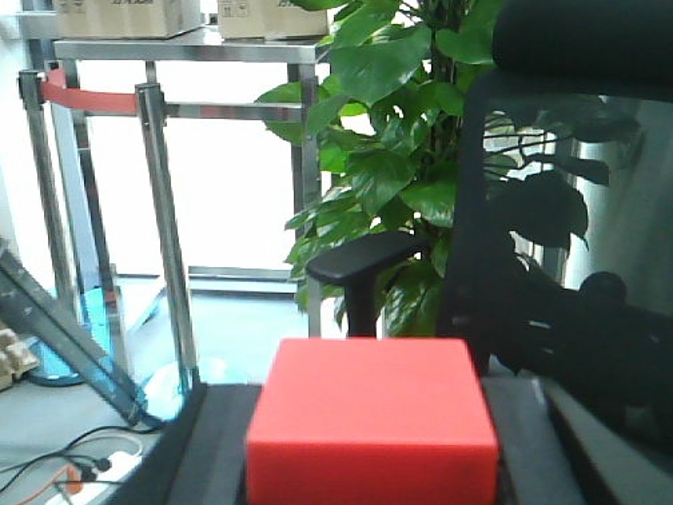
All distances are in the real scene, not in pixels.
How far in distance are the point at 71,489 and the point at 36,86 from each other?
1038mm

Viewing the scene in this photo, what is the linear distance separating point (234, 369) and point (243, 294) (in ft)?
1.770

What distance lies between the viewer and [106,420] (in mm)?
1866

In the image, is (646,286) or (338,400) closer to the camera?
(338,400)

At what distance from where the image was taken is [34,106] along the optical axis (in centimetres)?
183.3

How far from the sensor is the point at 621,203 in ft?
3.276

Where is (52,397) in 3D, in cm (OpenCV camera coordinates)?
(-82.5, 42.3, 198.6)

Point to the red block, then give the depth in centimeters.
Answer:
(370, 453), 8.2 centimeters

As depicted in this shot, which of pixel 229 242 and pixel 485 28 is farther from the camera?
pixel 229 242

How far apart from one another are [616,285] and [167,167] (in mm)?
1077

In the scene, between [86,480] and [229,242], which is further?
[229,242]

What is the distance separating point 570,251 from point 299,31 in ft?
2.924

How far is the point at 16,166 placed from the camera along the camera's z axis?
218.1 cm

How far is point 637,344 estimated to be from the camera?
1.022 metres

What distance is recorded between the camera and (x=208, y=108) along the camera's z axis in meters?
1.618

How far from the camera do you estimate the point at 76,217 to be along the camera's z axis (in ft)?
7.018

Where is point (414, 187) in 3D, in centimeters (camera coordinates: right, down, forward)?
(16.0, -13.3, 134.2)

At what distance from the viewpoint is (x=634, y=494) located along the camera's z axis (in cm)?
8.0
